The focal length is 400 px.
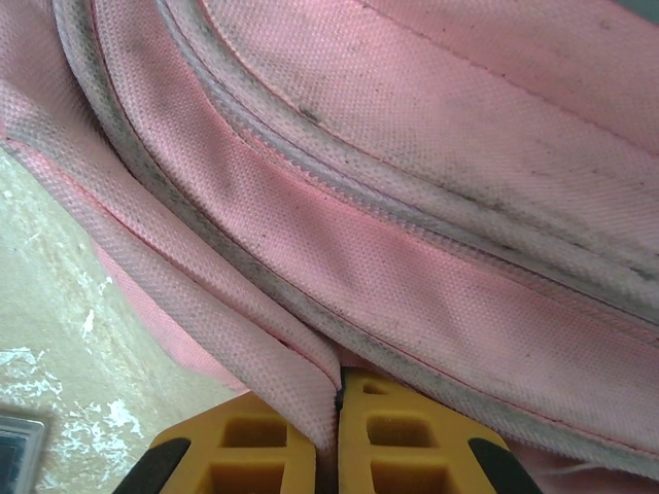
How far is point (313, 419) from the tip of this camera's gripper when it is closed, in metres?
0.026

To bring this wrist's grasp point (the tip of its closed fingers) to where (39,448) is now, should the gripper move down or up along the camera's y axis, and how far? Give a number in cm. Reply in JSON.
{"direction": "down", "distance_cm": 4.8}

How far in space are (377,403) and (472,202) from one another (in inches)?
1.85

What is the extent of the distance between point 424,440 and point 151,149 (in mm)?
79

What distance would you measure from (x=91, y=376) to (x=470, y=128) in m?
0.171

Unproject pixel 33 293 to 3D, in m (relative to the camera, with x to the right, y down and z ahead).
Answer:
(-0.119, 0.019, 0.158)

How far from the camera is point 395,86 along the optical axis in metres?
0.090

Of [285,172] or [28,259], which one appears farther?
[28,259]

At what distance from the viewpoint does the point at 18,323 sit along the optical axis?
0.521ft

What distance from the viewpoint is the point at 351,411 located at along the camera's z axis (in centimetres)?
7.2

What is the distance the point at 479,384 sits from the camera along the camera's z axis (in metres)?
0.086

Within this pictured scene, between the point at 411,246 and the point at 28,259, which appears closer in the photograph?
the point at 411,246

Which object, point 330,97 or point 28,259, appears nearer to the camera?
point 330,97

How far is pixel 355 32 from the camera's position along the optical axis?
0.293ft

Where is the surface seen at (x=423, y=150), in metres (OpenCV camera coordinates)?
(0.020, -0.021, 0.089)

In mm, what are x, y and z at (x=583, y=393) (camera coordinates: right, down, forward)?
(55, 32, 87)

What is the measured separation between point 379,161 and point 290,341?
43 millimetres

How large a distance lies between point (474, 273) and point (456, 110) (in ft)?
0.122

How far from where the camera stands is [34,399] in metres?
0.163

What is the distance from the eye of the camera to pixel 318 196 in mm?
91

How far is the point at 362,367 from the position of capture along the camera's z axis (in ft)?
0.293

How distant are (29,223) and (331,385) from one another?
0.477 feet

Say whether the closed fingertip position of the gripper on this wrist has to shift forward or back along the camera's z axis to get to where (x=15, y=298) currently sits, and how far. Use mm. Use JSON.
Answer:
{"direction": "forward", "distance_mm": 64}

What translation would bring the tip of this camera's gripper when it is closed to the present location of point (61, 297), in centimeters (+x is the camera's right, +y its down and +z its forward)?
(-10.9, -1.5, 6.6)

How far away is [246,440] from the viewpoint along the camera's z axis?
73mm
